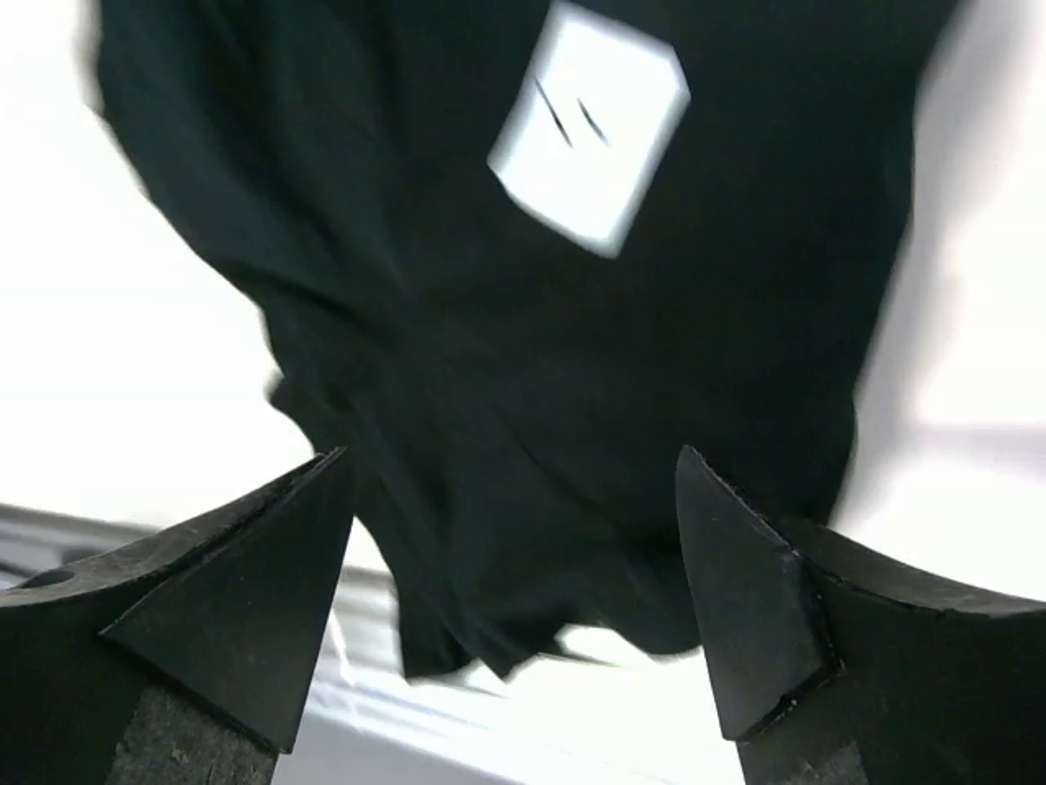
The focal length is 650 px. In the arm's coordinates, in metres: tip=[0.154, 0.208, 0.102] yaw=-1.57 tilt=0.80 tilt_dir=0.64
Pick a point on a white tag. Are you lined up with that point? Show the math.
White tag: pixel (605, 97)
Going straight down, the gripper lands at: (645, 393)
Error right in the image ≈ -0.012 m
Error up in the image ≈ 0.090 m
Image right, in the arm's axes = (cos(yaw), sin(yaw)) = (cos(-1.57), sin(-1.57)) = (0.001, -1.000)
Image up, in the arm's axes = (-sin(yaw), cos(yaw)) = (1.000, 0.001)
Move = error right × image right + error up × image up = -0.012 × (0.001, -1.000) + 0.090 × (1.000, 0.001) = (0.090, 0.012) m
New position = tip + move = (0.154, 0.208) + (0.090, 0.012) = (0.244, 0.220) m
Distance to move = √(0.090² + 0.012²) = 0.091 m
Lined up (within 0.02 m)? 0.091 ≥ 0.02, so no
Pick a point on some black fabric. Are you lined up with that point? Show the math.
Black fabric: pixel (514, 380)
Going straight down, the gripper lands at: (645, 393)
Error right in the image ≈ -0.049 m
Error up in the image ≈ -0.001 m
Image right, in the arm's axes = (cos(yaw), sin(yaw)) = (cos(-1.57), sin(-1.57)) = (0.001, -1.000)
Image up, in the arm's axes = (-sin(yaw), cos(yaw)) = (1.000, 0.001)
Move = error right × image right + error up × image up = -0.049 × (0.001, -1.000) + (-0.001) × (1.000, 0.001) = (-0.001, 0.049) m
New position = tip + move = (0.154, 0.208) + (-0.001, 0.049) = (0.153, 0.257) m
Distance to move = √((-0.001)² + 0.049²) = 0.049 m
Lined up (within 0.02 m)? 0.049 ≥ 0.02, so no
